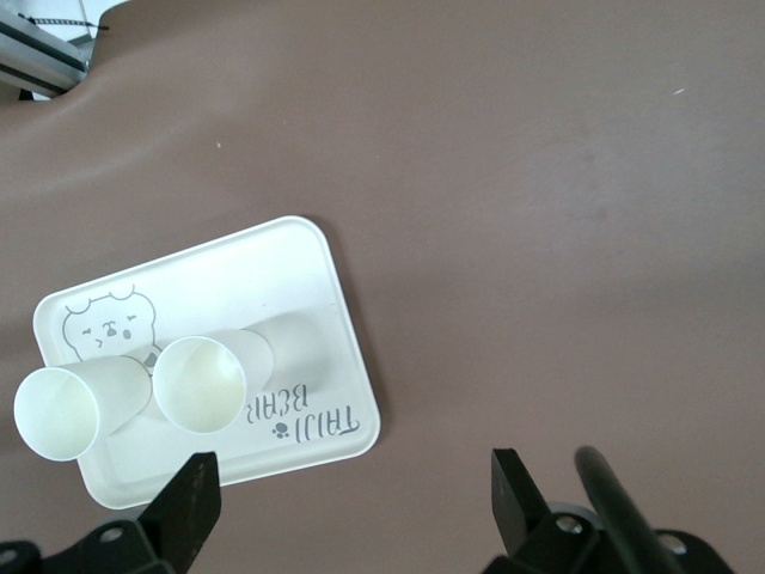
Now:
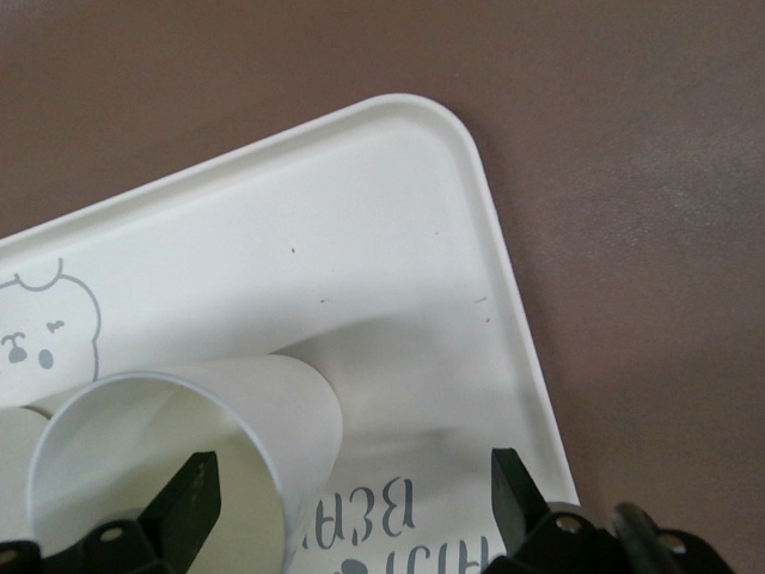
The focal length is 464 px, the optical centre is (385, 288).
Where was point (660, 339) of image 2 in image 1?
[408, 320]
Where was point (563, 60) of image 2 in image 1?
[366, 198]
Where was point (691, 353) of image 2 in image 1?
[420, 326]
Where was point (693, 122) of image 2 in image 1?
[419, 227]
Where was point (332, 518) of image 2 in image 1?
[271, 404]
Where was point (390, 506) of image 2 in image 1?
[296, 397]
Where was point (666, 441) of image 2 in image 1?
[412, 364]
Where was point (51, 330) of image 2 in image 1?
[129, 320]
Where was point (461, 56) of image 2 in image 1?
[323, 194]
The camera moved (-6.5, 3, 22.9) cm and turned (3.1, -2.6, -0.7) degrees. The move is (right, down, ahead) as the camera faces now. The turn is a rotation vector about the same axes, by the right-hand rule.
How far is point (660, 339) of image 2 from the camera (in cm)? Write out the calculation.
In image 1: (408, 320)
Lens distortion: small
With the camera's turn undone = (408, 320) rotated by (-3.1, 2.6, 0.7) degrees = (429, 346)
Parallax in x = 429 − 660 = -231 px
Pixels from centre = 429 − 385 = 44 px
Depth = (focal length × move right − pixels from centre × move ahead) / parallax = (464 × (-6.5) − 44 × 22.9) / (-231) = (-3016 − 1007.6) / (-231) = -4023.6 / (-231) = 17.4 cm
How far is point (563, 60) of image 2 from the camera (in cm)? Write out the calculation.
In image 1: (366, 198)
Lens distortion: small
With the camera's turn undone = (366, 198) rotated by (-3.1, 2.6, 0.7) degrees = (388, 224)
Parallax in x = 388 − 563 = -175 px
Pixels from centre = 388 − 385 = 3 px
Depth = (focal length × move right − pixels from centre × move ahead) / parallax = (464 × (-6.5) − 3 × 22.9) / (-175) = (-3016 − 68.7) / (-175) = -3084.7 / (-175) = 17.6 cm
